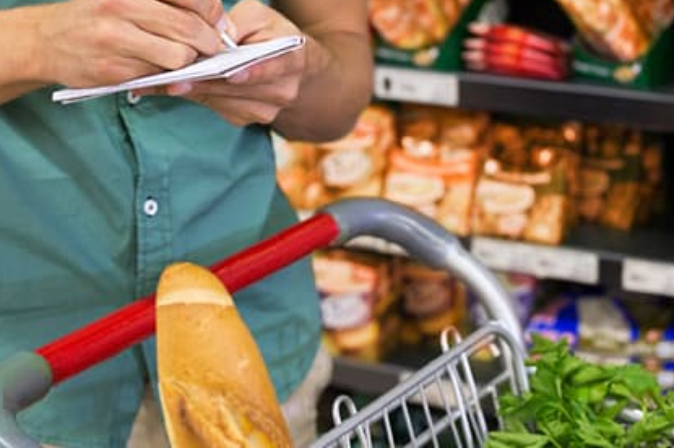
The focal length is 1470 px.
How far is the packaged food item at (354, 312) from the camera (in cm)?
307.0
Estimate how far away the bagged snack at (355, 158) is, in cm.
299.0
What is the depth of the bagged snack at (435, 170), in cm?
296.9
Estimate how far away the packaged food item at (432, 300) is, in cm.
313.9
